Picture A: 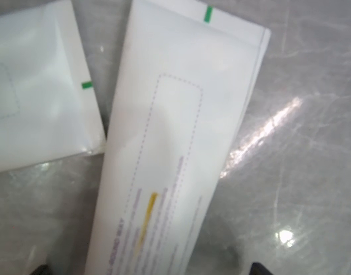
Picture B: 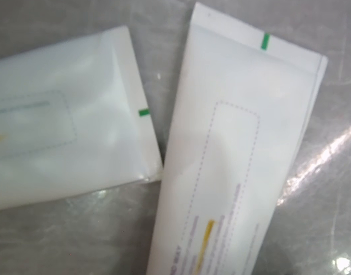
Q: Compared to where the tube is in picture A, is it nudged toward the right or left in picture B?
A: Right
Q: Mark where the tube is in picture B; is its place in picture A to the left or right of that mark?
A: Left
